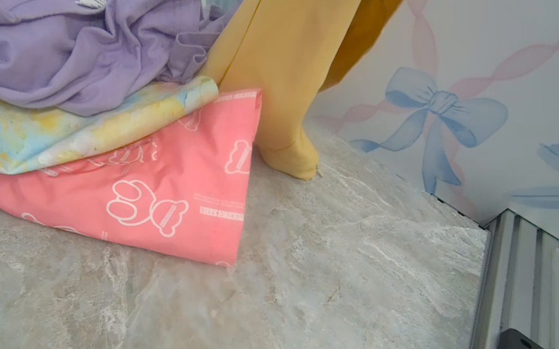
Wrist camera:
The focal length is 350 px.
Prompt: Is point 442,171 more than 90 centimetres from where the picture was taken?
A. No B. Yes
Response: A

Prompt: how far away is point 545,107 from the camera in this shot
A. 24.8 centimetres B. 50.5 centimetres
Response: B

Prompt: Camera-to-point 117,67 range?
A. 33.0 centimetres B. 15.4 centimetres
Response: A

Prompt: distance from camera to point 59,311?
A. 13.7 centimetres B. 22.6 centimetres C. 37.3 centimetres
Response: B

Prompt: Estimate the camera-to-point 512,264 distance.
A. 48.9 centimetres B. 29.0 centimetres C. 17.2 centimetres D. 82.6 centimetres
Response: A

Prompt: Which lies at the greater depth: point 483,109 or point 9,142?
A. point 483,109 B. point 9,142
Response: A

